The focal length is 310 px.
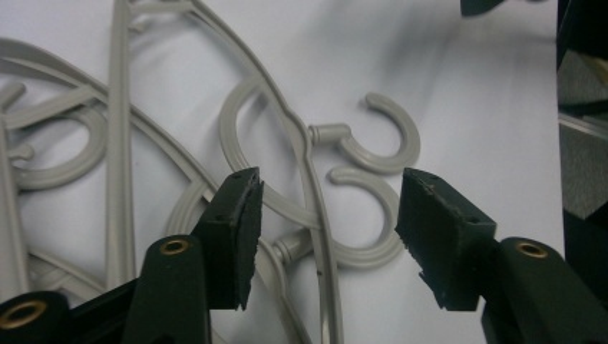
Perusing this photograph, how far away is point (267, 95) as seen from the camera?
21.6 centimetres

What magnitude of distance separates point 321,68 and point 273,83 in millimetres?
57

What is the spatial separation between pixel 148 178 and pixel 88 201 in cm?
3.4

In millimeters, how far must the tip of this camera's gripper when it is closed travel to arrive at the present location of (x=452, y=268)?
50

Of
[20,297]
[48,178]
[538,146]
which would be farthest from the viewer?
[538,146]

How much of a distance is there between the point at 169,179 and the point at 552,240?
238 millimetres

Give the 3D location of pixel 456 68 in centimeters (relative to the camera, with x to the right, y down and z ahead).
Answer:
(13.2, -9.0, 26.8)

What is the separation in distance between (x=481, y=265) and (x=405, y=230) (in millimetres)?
29

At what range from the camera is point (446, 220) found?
0.077 metres

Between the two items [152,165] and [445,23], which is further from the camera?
[445,23]

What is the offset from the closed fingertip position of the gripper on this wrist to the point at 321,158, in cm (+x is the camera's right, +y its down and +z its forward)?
(0.2, -1.7, 9.4)

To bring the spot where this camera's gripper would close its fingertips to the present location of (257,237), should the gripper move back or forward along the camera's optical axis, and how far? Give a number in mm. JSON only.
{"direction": "back", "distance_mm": 18}

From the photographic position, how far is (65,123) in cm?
20.5

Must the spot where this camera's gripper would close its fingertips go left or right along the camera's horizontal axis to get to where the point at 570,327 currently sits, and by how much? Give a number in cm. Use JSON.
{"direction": "right", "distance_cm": 3.2}

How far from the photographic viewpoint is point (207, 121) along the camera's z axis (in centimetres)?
21.7

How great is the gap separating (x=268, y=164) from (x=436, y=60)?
0.180 m

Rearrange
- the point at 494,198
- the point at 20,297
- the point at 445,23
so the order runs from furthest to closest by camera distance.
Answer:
the point at 445,23, the point at 494,198, the point at 20,297

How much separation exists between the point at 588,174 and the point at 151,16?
138.8 cm

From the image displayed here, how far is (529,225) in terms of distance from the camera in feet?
0.635

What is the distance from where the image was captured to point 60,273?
0.149 metres

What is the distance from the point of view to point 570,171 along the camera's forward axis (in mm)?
1071

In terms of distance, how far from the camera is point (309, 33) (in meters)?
0.278

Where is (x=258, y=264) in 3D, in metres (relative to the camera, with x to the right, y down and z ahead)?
(-0.023, 0.047, 0.158)

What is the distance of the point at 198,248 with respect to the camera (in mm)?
67

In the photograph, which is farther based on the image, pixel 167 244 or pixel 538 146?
pixel 538 146

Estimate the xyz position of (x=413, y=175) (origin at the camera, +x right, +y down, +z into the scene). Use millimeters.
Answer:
(34, 1, 97)

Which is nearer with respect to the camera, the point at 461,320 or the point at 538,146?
the point at 461,320
